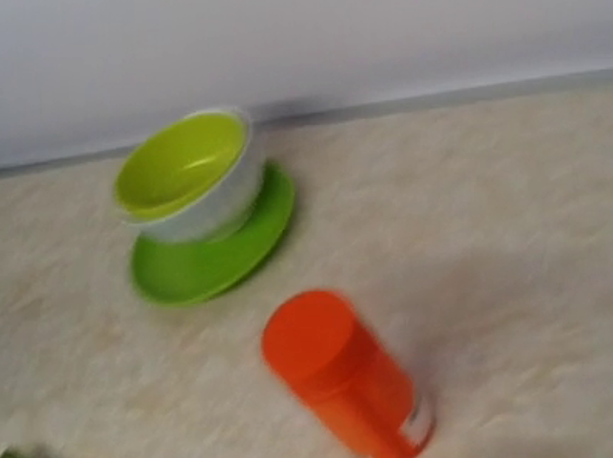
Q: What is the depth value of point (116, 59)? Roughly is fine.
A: 74 cm
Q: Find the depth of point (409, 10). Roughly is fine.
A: 59 cm
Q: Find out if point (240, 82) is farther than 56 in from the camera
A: no
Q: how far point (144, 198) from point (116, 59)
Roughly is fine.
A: 19 cm
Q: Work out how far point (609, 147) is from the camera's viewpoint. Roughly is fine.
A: 50 cm
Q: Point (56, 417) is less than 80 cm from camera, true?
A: yes
